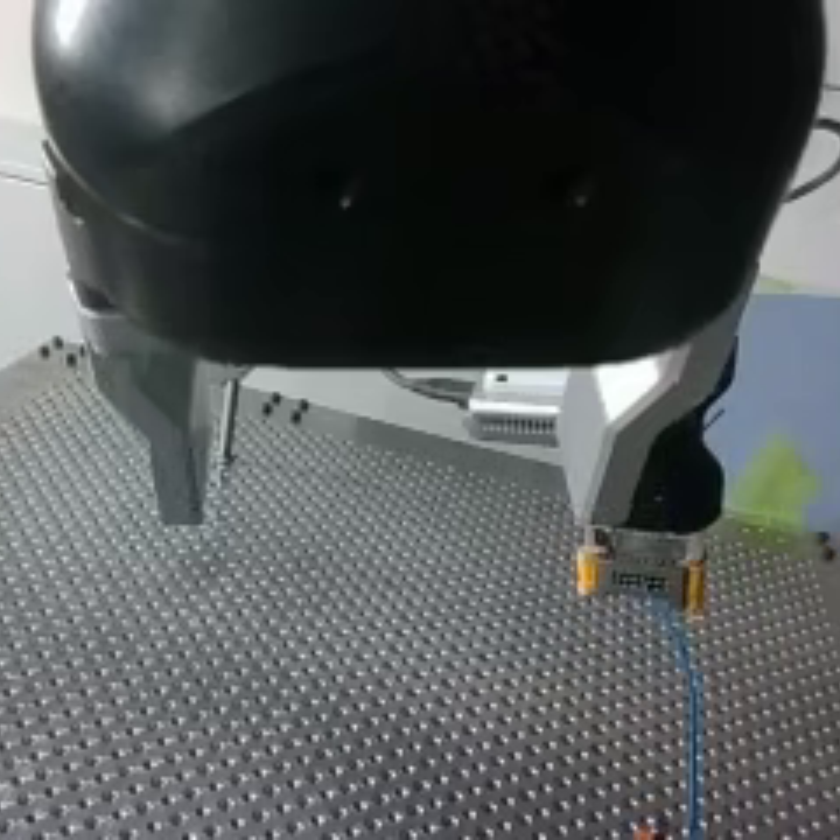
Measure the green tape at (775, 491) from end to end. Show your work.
True size: about 7.7 cm
Opposite edges: (760, 522), (796, 450)
Size in the image = sqrt((796 - 760)^2 + (522 - 450)^2) = 80 px
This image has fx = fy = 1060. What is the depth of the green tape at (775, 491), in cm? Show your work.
Depth = focal length * true size / size in the image = 1060 * 7.7 / 80 = 102.0 cm
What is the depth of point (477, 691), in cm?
71.0
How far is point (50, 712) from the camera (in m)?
0.633
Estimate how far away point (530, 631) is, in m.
0.780
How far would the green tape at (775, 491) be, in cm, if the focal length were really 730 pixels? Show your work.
Depth = focal length * true size / size in the image = 730 * 7.7 / 80 = 70.3 cm
